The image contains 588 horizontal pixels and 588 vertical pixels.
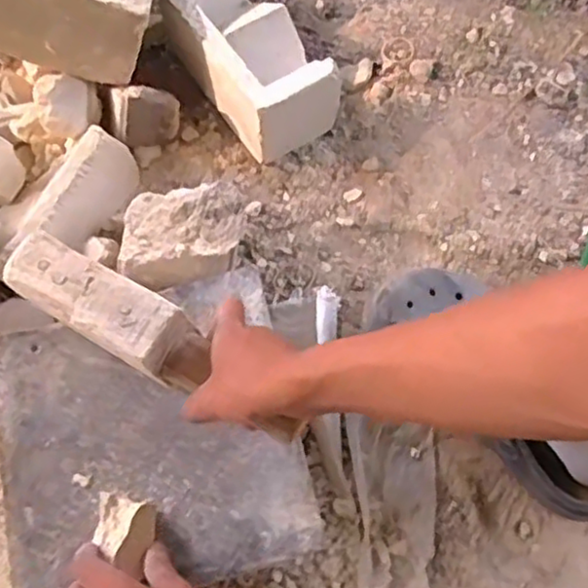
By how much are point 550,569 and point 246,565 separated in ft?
0.870

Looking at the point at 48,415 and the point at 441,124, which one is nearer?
the point at 48,415

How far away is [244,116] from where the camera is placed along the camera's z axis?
2.364ft

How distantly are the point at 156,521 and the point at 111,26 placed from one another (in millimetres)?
455

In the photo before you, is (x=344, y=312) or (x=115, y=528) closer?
(x=115, y=528)

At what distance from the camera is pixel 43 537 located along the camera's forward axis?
0.561 m

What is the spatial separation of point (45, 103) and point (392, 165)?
14.13 inches

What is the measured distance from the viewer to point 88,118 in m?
0.730

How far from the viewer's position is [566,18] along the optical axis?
779 mm

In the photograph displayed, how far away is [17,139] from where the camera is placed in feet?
2.434

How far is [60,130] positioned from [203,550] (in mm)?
430

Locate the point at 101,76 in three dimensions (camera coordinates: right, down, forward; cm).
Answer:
(-19.8, -22.5, 72.9)

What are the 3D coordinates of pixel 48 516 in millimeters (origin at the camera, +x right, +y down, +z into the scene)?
(-194, 175, 566)

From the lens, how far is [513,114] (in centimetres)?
75.7

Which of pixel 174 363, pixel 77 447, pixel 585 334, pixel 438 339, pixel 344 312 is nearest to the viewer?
pixel 585 334

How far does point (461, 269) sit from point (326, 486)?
0.251 metres

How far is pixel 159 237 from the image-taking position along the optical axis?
0.636 m

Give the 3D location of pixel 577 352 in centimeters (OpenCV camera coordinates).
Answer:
(11.8, 2.5, 29.1)

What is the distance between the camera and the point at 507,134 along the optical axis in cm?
75.4

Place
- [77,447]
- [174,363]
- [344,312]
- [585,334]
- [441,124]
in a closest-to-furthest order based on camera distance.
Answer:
[585,334] → [174,363] → [77,447] → [344,312] → [441,124]

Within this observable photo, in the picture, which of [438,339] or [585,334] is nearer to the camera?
[585,334]

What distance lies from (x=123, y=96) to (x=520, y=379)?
0.533 meters

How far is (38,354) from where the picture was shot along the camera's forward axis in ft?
2.031
